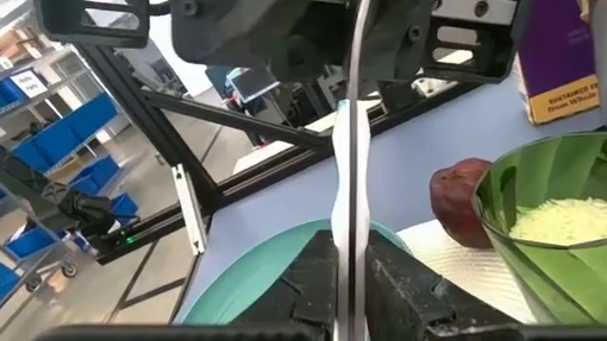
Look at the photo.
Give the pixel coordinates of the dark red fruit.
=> (458, 202)
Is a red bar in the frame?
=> no
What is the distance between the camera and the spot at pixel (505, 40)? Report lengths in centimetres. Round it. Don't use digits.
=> fifteen centimetres
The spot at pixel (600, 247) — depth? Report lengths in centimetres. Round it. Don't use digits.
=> sixteen centimetres
